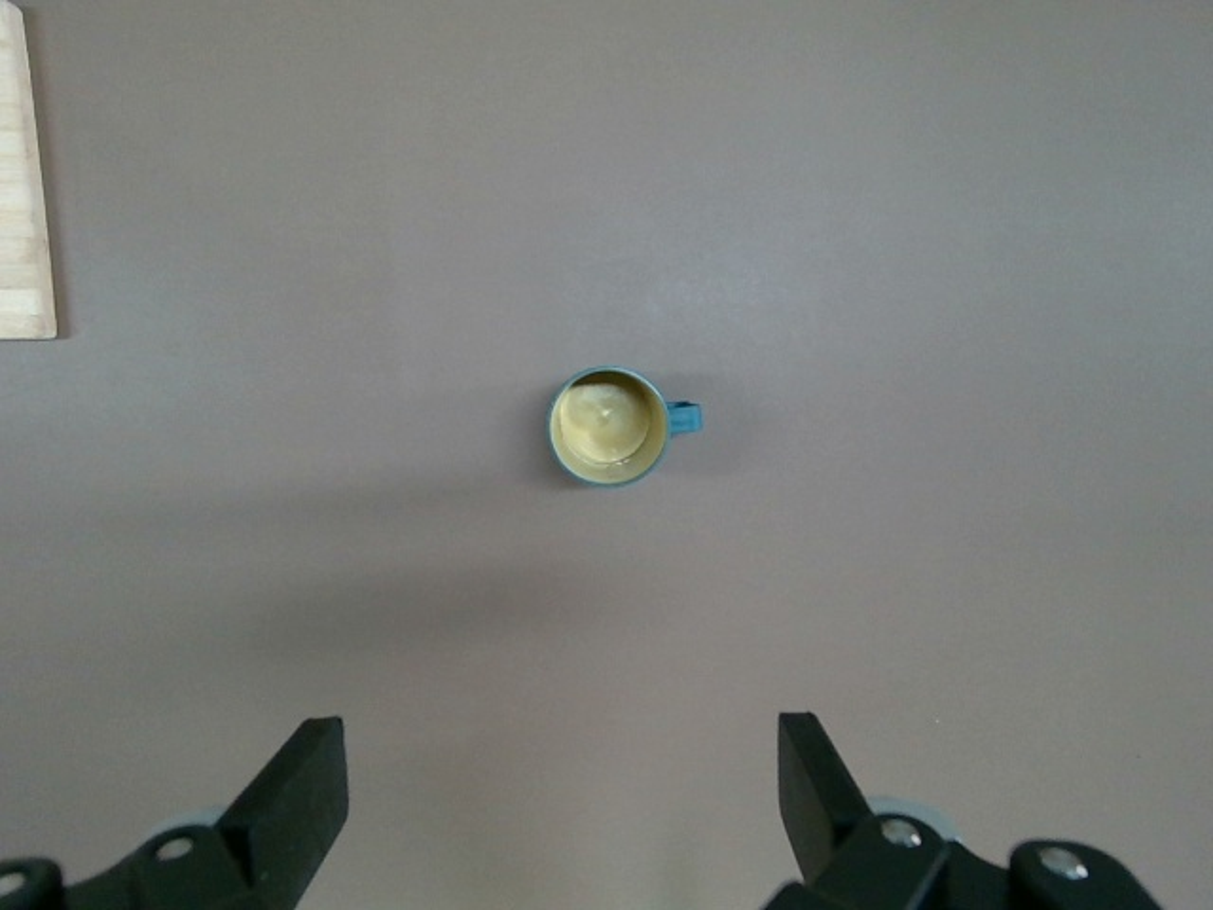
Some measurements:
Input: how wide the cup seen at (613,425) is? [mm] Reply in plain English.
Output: The breadth of the cup seen at (613,425) is about 92 mm.
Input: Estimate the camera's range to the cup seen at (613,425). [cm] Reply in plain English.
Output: Relative to the camera, the cup seen at (613,425) sits at a depth of 56.9 cm.
